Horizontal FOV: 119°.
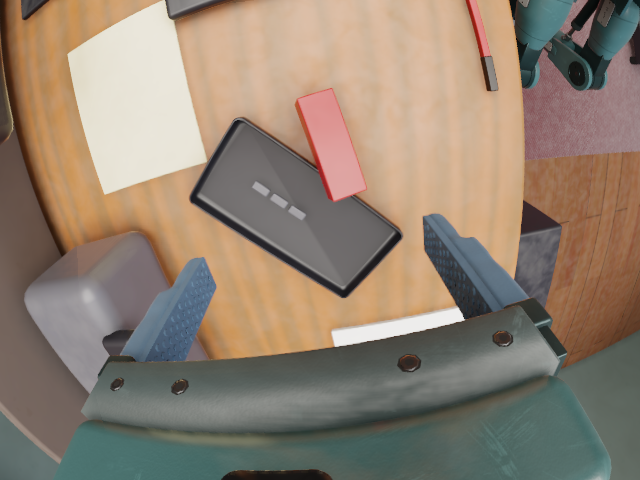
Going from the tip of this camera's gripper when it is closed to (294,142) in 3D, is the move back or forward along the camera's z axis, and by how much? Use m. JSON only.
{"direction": "forward", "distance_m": 0.239}

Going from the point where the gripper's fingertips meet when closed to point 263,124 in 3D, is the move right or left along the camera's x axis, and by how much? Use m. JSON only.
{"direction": "left", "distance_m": 0.071}

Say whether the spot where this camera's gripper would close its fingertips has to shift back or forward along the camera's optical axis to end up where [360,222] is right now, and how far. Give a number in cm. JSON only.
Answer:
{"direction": "forward", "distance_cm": 28.7}

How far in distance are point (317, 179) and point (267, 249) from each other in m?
0.123

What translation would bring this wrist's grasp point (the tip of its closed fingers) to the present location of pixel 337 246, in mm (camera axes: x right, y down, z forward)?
(29, 3, 304)

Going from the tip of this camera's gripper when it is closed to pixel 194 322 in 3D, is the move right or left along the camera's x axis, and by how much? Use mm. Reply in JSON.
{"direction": "left", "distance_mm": 53}

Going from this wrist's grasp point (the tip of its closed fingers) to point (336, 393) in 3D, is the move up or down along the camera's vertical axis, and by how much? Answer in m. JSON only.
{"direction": "down", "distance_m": 0.022}

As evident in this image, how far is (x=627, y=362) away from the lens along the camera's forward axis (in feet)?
4.951

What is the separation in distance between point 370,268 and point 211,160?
0.899 feet

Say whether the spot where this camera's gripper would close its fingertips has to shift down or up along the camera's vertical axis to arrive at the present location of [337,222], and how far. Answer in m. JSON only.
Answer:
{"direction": "up", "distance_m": 0.032}

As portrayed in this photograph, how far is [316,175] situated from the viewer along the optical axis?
16.10 inches

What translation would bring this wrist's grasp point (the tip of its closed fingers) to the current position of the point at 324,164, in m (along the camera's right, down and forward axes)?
(0.009, -0.094, 0.197)

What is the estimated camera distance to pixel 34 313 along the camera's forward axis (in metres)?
0.309

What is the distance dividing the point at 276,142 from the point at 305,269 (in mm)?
195

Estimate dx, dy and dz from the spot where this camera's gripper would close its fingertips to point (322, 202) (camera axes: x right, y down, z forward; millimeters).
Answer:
(7, -59, 274)

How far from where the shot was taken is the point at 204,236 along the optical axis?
0.453 metres

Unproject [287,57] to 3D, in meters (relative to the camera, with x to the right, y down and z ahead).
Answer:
(-0.041, -0.230, 0.342)

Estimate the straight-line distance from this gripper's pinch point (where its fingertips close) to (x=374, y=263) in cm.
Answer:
31.5

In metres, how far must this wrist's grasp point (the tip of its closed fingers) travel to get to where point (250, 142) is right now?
0.286

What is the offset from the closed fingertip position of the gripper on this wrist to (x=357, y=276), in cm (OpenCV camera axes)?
(6.2, 5.0, 32.4)
